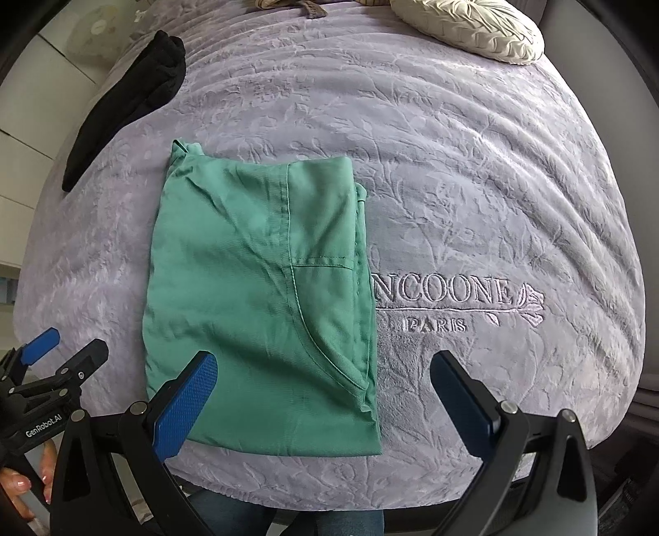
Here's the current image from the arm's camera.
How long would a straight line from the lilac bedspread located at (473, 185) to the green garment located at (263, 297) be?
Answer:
0.240 m.
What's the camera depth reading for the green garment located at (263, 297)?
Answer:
0.194 m.
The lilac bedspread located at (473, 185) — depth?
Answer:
0.228 m.
